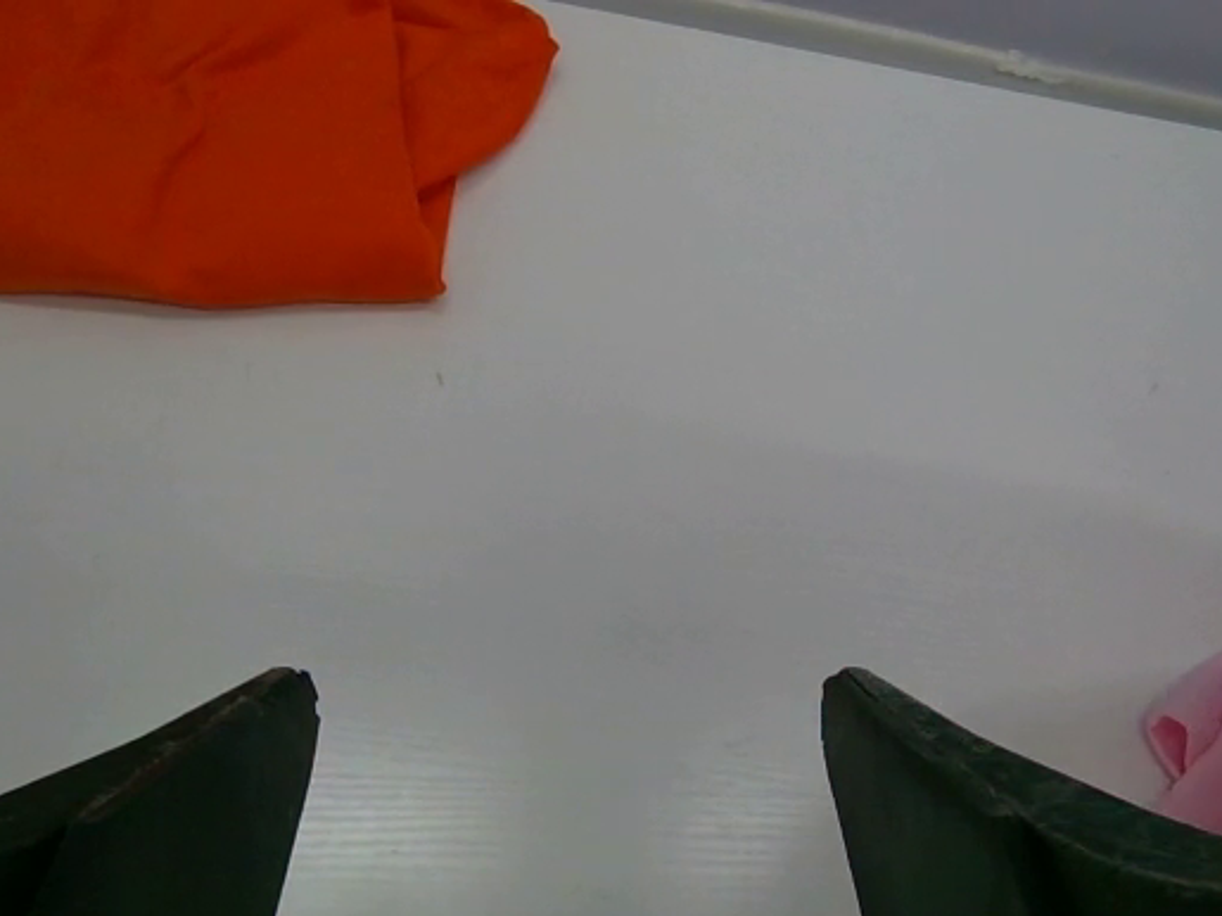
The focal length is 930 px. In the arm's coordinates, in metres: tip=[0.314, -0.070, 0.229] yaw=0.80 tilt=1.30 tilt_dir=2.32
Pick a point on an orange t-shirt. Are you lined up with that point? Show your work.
Orange t-shirt: at (186, 153)
Going straight down, the gripper lands at: (493, 851)
Error right in the image ≈ -0.144 m
Error up in the image ≈ 0.279 m
Image right, in the arm's axes = (cos(yaw), sin(yaw)) = (cos(0.80), sin(0.80)) = (0.697, 0.717)
Image up, in the arm's axes = (-sin(yaw), cos(yaw)) = (-0.717, 0.697)
Move = error right * image right + error up * image up = -0.144 * (0.697, 0.717) + 0.279 * (-0.717, 0.697) = (-0.300, 0.091) m
Target = tip + move = (0.314, -0.070) + (-0.300, 0.091) = (0.014, 0.021) m
Length of the move = sqrt((-0.300)^2 + 0.091^2) = 0.313 m
Lined up (within 0.02 m)? 0.313 >= 0.02, so no
